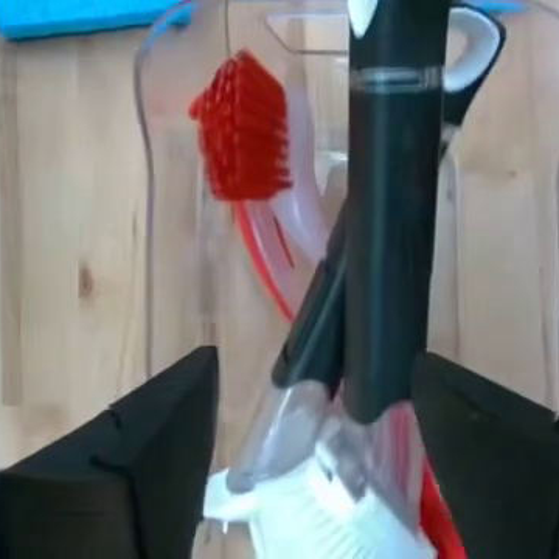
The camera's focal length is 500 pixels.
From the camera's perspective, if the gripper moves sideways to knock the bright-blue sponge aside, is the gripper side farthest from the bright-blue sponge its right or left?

right

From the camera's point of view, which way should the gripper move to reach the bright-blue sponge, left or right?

left

